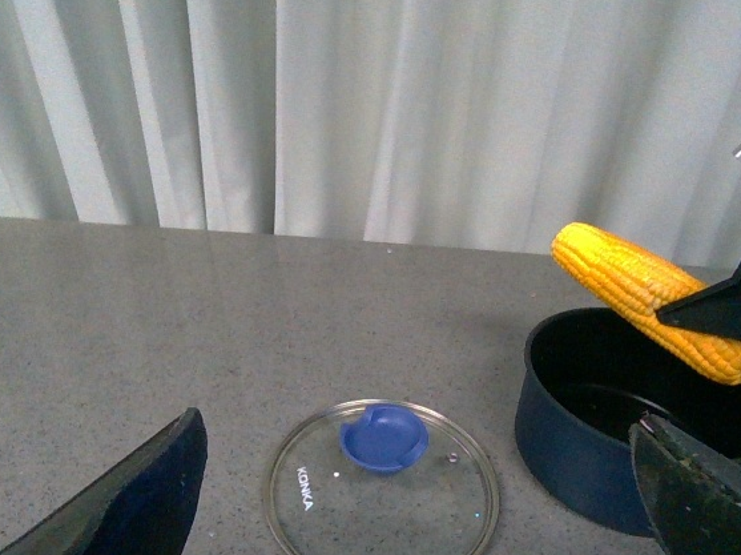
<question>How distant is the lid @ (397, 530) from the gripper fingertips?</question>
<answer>The gap is 28.2 cm.</answer>
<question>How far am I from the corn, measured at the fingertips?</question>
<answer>Estimated at 30.5 cm.</answer>
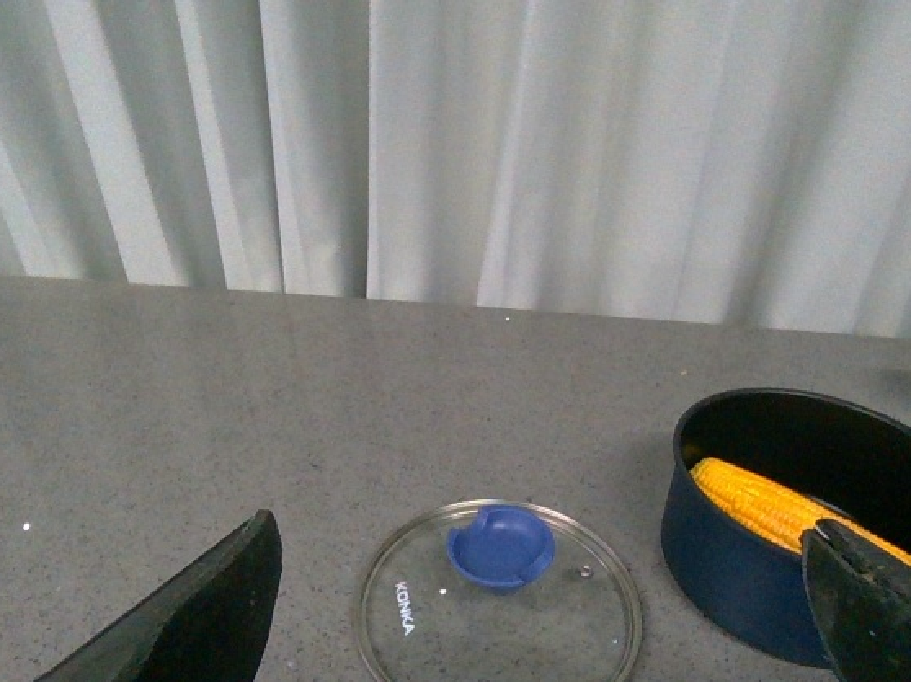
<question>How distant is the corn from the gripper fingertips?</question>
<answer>The gap is 32.1 cm.</answer>
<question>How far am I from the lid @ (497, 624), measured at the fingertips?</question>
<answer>Estimated at 29.7 cm.</answer>
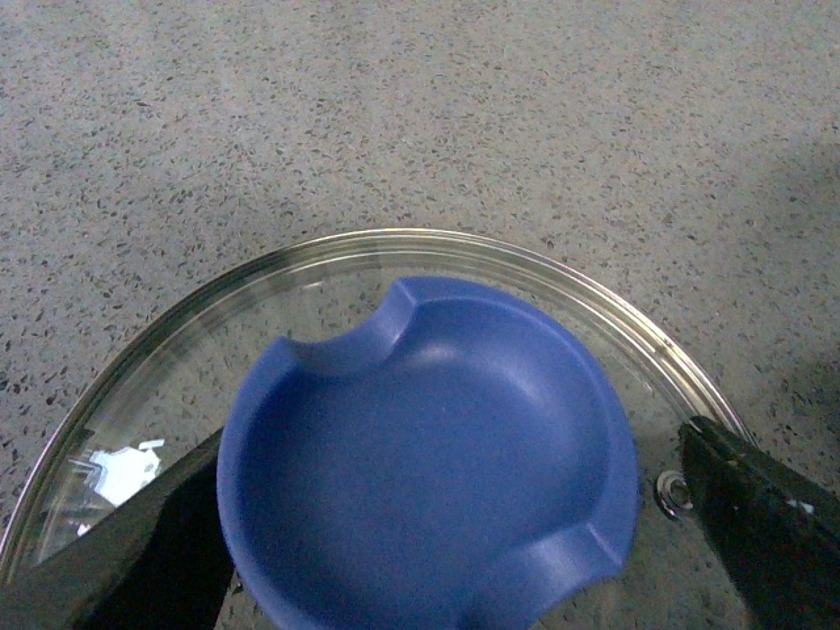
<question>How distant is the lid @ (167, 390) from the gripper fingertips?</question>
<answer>The gap is 7.8 cm.</answer>
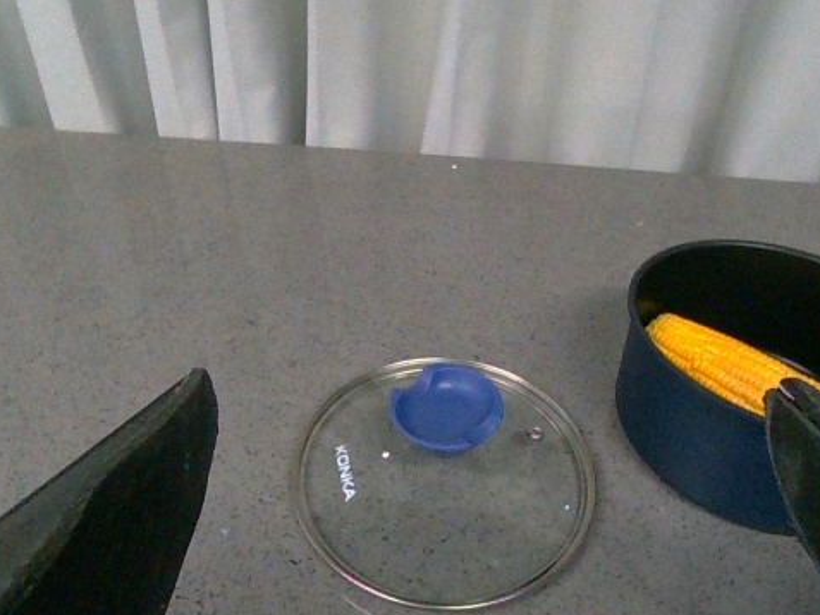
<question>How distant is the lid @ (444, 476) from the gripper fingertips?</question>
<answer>The gap is 30.1 cm.</answer>
